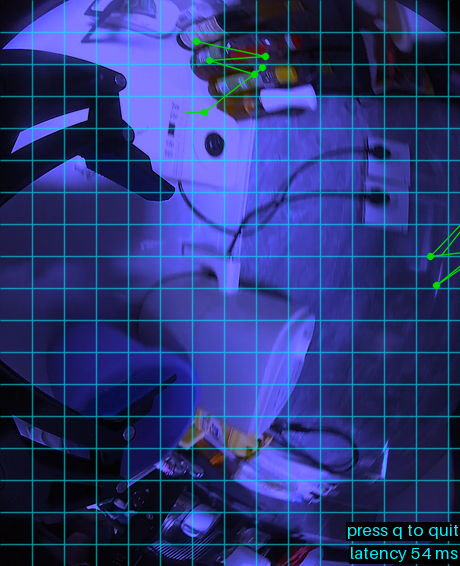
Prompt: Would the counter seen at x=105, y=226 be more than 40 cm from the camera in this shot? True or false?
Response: false

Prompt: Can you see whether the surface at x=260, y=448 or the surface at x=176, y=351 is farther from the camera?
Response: the surface at x=260, y=448

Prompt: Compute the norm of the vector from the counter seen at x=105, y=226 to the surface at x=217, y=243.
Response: 26.9 cm

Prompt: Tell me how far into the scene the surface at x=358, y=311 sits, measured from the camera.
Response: 36.1 cm

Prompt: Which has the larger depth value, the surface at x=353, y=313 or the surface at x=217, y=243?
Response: the surface at x=217, y=243

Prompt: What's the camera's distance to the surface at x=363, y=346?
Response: 36.1 cm

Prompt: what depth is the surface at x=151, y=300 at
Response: 34.2 cm

